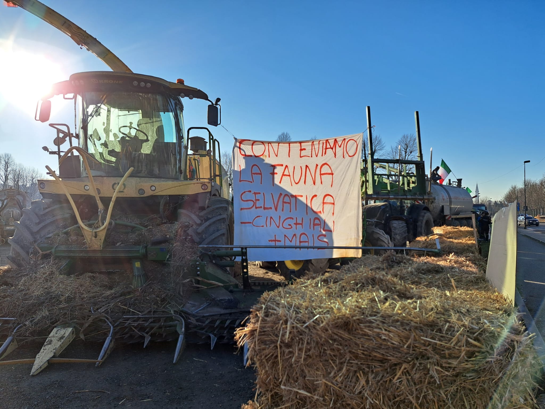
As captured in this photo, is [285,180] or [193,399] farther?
[285,180]

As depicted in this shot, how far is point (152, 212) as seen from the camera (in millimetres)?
5238

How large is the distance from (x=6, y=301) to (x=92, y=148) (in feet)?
8.08

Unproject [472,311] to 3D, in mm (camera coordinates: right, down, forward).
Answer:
(1196, 640, 2135)

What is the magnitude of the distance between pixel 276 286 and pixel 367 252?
2363 millimetres

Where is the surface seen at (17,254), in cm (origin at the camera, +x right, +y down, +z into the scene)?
(-311, 61, 434)

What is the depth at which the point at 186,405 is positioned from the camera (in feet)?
9.30

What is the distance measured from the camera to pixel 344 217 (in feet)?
17.5

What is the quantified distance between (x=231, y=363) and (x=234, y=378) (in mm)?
326

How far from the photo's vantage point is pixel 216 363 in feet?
11.8

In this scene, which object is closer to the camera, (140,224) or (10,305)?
(10,305)

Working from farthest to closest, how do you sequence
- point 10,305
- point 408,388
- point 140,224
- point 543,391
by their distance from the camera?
1. point 140,224
2. point 10,305
3. point 543,391
4. point 408,388

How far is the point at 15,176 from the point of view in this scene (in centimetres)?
6147

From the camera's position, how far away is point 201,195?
534 cm

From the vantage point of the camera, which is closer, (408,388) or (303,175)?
(408,388)

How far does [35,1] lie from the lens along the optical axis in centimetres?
792

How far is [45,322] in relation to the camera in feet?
11.7

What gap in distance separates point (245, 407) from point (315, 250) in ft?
10.8

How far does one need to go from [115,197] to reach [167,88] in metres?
2.04

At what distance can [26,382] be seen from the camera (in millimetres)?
3086

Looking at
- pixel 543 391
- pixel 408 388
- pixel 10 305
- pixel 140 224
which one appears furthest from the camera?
pixel 140 224

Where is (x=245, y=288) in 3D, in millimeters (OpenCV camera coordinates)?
(-335, 1047, 4461)

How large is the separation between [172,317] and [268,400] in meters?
1.93
